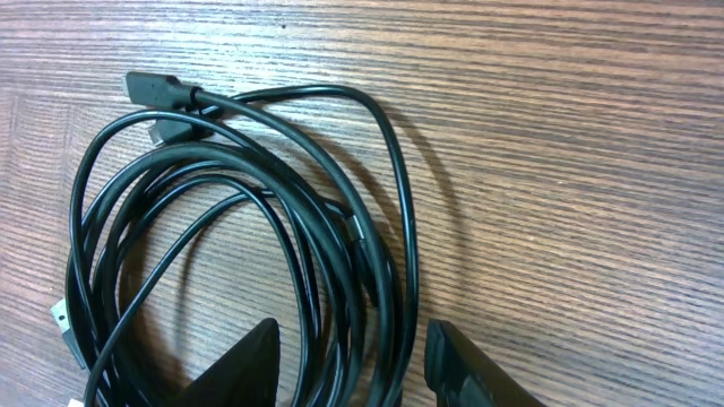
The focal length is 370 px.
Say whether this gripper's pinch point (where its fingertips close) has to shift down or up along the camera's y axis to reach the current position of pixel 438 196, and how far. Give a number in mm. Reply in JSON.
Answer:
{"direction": "up", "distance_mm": 37}

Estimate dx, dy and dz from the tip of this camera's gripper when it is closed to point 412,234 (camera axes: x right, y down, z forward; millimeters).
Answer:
(16, -26, 12)

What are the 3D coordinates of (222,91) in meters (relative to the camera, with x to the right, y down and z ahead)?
(-0.050, -0.041, 0.135)

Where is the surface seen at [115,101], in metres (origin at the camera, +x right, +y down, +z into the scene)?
(-0.101, -0.042, 0.151)

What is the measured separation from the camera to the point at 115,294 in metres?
0.151

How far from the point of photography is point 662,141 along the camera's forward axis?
0.096m

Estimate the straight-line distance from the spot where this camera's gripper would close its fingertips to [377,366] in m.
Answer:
0.018

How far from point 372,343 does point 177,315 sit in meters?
0.079

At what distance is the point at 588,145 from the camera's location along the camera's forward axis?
0.330 ft

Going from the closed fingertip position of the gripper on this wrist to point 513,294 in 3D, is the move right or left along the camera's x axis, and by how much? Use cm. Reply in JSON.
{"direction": "right", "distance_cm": 4.5}

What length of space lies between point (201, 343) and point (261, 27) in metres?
0.119

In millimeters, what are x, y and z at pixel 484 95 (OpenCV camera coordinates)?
(37, -32, 109)

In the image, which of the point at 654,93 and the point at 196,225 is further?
the point at 196,225

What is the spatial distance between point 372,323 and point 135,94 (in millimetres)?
124

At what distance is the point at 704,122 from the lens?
9.3 centimetres

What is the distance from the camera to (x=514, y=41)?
4.17 inches

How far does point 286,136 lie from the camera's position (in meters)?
0.117

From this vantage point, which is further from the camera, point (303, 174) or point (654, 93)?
point (303, 174)

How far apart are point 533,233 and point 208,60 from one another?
0.418ft

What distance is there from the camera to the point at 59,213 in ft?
0.528

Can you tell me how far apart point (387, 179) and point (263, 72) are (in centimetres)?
5.9

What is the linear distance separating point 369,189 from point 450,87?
4.0 centimetres

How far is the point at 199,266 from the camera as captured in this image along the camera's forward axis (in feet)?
0.456

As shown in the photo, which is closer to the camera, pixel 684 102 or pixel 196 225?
pixel 684 102

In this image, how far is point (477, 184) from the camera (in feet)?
0.359
